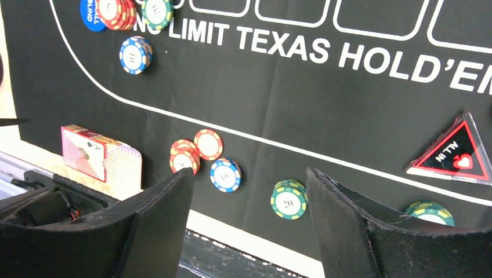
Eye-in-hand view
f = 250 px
A horizontal scan of the image sees the blue chip at <224, 172> before the dark red-marked triangle at <453, 159>. At which edge, right or left, does the scan finish? Return JSON. -> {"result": "right"}
Which side of the blue chip at <224, 172> needs a block so the dark red-marked triangle at <453, 159> can't slide sideways into it, left or right, from the camera's view? Return JSON. -> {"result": "right"}
